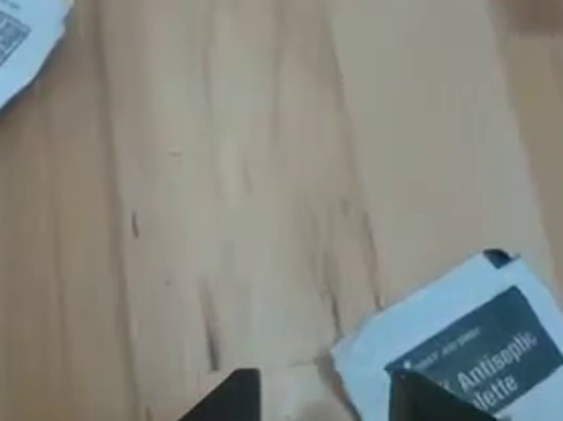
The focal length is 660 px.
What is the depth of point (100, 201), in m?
0.13
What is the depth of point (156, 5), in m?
0.15
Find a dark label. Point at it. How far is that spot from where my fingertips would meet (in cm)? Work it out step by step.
Where the fingertips would meet: at (327, 396), depth: about 10.9 cm
Dark label: at (491, 355), depth: about 14.0 cm
Forward = object depth - fingertip depth = 14.0 - 10.9 = 3.1 cm
Right of the fingertips: about 3.8 cm
Down from the fingertips: about -0.3 cm
Total distance = sqrt(forward^2 + right^2 + down^2) = sqrt(3.1^2 + 3.8^2 + (-0.3)^2) = 4.9 cm
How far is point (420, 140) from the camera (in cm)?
15.4
